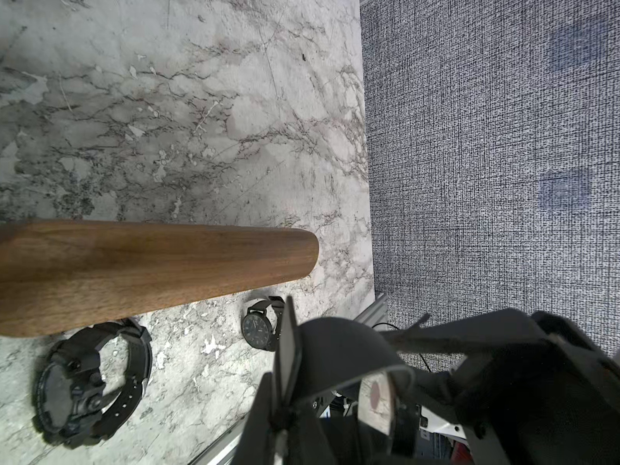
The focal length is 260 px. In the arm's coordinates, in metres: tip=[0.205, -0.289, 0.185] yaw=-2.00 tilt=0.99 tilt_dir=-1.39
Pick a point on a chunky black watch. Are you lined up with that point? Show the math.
Chunky black watch: pixel (89, 386)
Where the gripper would land if it went straight down: (104, 312)
Error right in the picture ~ -0.023 m
Error up in the picture ~ -0.029 m
Picture right, in the arm's axes = (cos(yaw), sin(yaw)) = (cos(-2.00), sin(-2.00)) = (-0.416, -0.909)
Picture up, in the arm's axes = (-sin(yaw), cos(yaw)) = (0.909, -0.416)
Move = error right * picture right + error up * picture up = -0.023 * (-0.416, -0.909) + (-0.029) * (0.909, -0.416) = (-0.017, 0.033) m
New position = tip + move = (0.205, -0.289) + (-0.017, 0.033) = (0.188, -0.256) m
Length of the move = sqrt((-0.017)**2 + 0.033**2) = 0.037 m
Lined up (within 0.02 m)? 0.037 >= 0.02, so no
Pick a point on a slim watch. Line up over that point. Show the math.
Slim watch: pixel (261, 328)
Where the gripper would land if it went straight down: (104, 312)
Error right in the picture ~ 0.145 m
Error up in the picture ~ -0.040 m
Picture right, in the arm's axes = (cos(yaw), sin(yaw)) = (cos(-2.00), sin(-2.00)) = (-0.416, -0.909)
Picture up, in the arm's axes = (-sin(yaw), cos(yaw)) = (0.909, -0.416)
Move = error right * picture right + error up * picture up = 0.145 * (-0.416, -0.909) + (-0.040) * (0.909, -0.416) = (-0.097, -0.115) m
New position = tip + move = (0.205, -0.289) + (-0.097, -0.115) = (0.108, -0.404) m
Length of the move = sqrt((-0.097)**2 + (-0.115)**2) = 0.150 m
Lined up before moving (within 0.02 m)? 0.150 >= 0.02, so no
